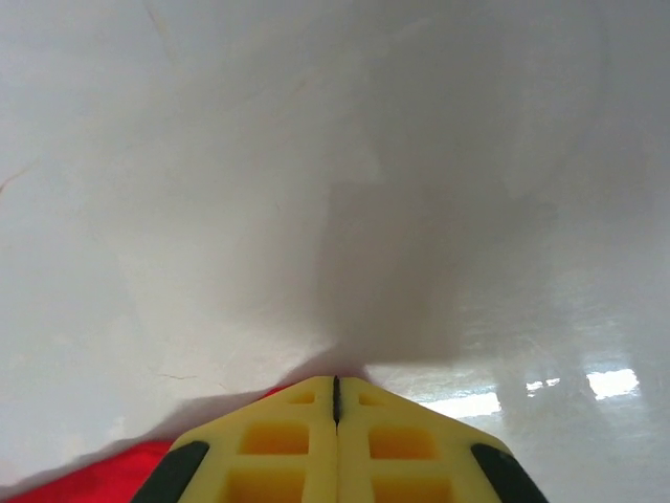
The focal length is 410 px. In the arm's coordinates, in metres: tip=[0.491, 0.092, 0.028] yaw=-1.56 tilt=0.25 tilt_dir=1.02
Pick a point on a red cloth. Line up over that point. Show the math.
Red cloth: pixel (110, 481)
Spot straight below the gripper: (346, 374)
Offset right in the image: about -0.078 m
Offset up in the image: about -0.053 m
Image right, in the arm's axes = (cos(yaw), sin(yaw)) = (cos(-1.56), sin(-1.56)) = (0.011, -1.000)
Image up, in the arm's axes = (-sin(yaw), cos(yaw)) = (1.000, 0.011)
Move = offset right * image right + offset up * image up = -0.078 * (0.011, -1.000) + (-0.053) * (1.000, 0.011) = (-0.054, 0.077) m
New position = tip + move = (0.491, 0.092) + (-0.054, 0.077) = (0.437, 0.169) m
Distance to move = sqrt((-0.054)^2 + 0.077^2) = 0.094 m
Lined up before moving (within 0.02 m)? 0.094 >= 0.02, so no
